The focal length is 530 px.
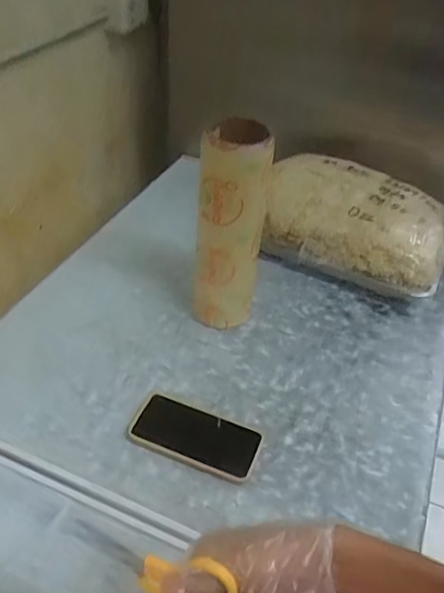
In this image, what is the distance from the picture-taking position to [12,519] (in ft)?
1.996

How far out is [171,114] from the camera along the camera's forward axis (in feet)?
4.702

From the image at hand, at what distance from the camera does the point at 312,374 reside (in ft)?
2.594

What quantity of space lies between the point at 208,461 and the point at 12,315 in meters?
0.394

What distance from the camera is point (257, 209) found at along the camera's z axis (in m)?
0.707

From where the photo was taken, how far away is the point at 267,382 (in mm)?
777

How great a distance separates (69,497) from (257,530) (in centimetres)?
33.3

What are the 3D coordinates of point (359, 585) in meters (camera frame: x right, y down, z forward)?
(0.095, 0.200, 0.366)

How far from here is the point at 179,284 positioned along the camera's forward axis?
0.919m

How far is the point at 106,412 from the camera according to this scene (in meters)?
0.728

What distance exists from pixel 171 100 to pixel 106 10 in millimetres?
270

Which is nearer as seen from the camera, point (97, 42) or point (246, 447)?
point (246, 447)

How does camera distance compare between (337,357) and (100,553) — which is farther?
(337,357)

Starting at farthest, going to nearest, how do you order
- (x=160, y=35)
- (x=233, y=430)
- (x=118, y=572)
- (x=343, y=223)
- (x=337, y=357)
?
(x=160, y=35)
(x=343, y=223)
(x=337, y=357)
(x=233, y=430)
(x=118, y=572)

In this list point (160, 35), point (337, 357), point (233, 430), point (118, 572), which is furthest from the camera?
point (160, 35)

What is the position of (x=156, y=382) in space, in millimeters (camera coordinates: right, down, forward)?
(-93, 123, 762)

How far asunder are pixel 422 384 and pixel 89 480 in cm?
51.2

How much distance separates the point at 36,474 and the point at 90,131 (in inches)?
44.47

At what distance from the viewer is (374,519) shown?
24.94 inches

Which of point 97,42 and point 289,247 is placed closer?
point 289,247

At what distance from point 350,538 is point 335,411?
1.247 feet

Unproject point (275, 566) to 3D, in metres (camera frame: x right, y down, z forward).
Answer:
(0.035, 0.175, 0.345)

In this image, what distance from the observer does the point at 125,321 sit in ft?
2.751
